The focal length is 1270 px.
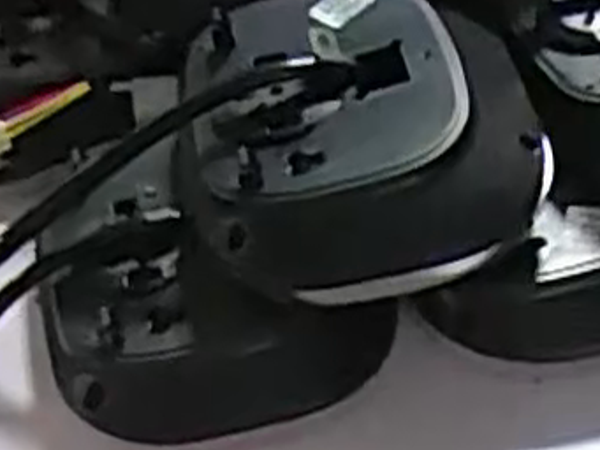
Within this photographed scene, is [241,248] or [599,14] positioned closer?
[241,248]

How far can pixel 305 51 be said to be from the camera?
41.6 centimetres

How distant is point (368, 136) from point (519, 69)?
0.262 feet

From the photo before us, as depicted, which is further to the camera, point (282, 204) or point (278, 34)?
point (278, 34)

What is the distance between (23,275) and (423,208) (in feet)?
0.468

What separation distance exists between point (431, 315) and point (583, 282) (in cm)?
5.2

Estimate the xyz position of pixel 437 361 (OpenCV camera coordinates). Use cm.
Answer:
(4.4, 4.3, 40.1)

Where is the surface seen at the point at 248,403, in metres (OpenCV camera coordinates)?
(-0.016, 0.056, 0.397)

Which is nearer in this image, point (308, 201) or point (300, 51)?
point (308, 201)

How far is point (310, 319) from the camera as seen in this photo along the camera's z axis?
392mm

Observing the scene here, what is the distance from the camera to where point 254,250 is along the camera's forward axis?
0.389 meters

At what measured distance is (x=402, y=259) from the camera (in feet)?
1.250

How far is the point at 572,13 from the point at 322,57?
0.313 feet

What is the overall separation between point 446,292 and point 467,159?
43 mm

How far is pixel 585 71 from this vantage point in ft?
1.376

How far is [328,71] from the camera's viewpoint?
408 mm

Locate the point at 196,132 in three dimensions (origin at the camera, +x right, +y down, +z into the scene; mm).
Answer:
(-33, -29, 405)

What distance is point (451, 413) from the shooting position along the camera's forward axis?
1.312 feet

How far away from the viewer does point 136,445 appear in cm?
40.1

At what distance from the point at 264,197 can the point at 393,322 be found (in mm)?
56

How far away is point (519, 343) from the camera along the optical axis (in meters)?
0.406
